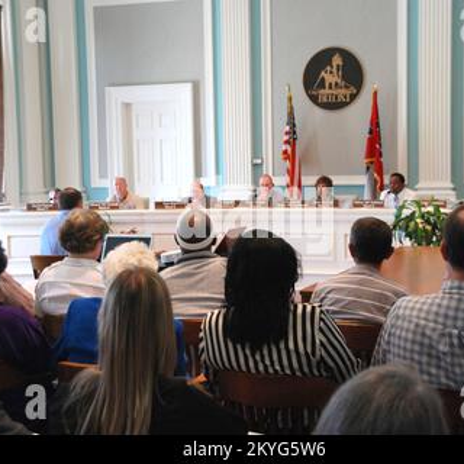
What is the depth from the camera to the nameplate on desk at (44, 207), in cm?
683.2
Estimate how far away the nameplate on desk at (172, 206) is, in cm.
673.8
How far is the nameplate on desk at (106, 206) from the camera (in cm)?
691.0
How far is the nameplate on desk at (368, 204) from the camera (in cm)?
639.8
